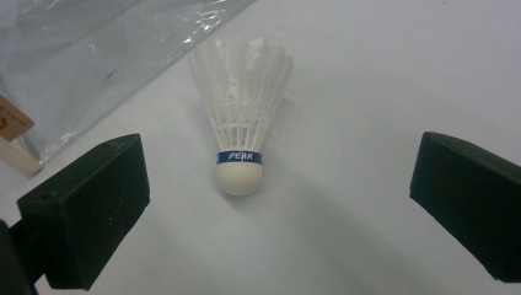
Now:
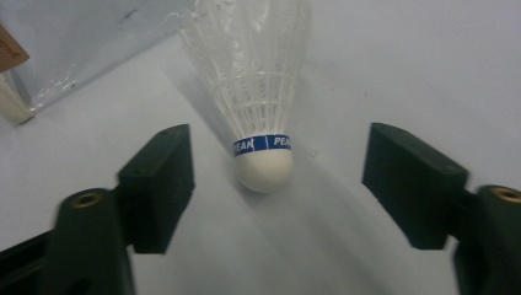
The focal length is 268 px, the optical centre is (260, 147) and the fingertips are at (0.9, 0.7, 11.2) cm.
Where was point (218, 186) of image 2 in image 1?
[201, 190]
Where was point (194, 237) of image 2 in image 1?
[172, 238]
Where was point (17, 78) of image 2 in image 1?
[28, 140]
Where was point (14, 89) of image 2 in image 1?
[25, 149]
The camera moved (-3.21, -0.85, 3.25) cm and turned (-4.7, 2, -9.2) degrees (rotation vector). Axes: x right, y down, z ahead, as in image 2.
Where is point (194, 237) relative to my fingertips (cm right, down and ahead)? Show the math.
Match in image 1: (172, 238)
Lens distortion: small
Without the rotation = (172, 238) rotated by (4.7, -2, 9.2) degrees = (152, 200)
Shift in x = 152 − 194 = -42 px
Pixels from centre = 152 − 260 = -108 px
Depth = (focal length × move right − pixels from centre × move ahead) ÷ shift = (268 × (-3.21) − (-108) × 3.25) ÷ (-42) = (-860.28 − (-351)) ÷ (-42) = -509.28 ÷ (-42) = 12.1 cm
Right of the camera = (x − centre x) × depth ÷ focal length = (194 − 260) × 12.1 ÷ 268 = -3.0 cm
Down from the camera = (y − centre y) × depth ÷ focal length = (237 − 147) × 12.1 ÷ 268 = 4.1 cm
Offset = (right, down, depth) − fingertips = (-3.0, 4.1, 12.1) − (0.9, 0.7, 11.2) = (-3.9, 3.4, 0.9) cm
Would the fingertips close on that exact spot? no
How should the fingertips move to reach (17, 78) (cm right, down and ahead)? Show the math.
Match in image 1: (28, 140)
Lens distortion: small
Without the rotation = (28, 140) rotated by (4.7, -2, 9.2) degrees = (14, 78)
Shift in x = 14 − 17 = -3 px, too small to triangulate
Depth by eye ≈ 15.8 cm
Right of the camera = (x − centre x) × depth ÷ focal length = (17 − 260) × 15.8 ÷ 268 = -14.3 cm
Down from the camera = (y − centre y) × depth ÷ focal length = (78 − 147) × 15.8 ÷ 268 = -4.1 cm
Offset = (right, down, depth) − fingertips = (-14.3, -4.1, 15.8) − (0.9, 0.7, 11.2) = (-15.2, -4.8, 4.6) cm
Would the fingertips close on that exact spot? no
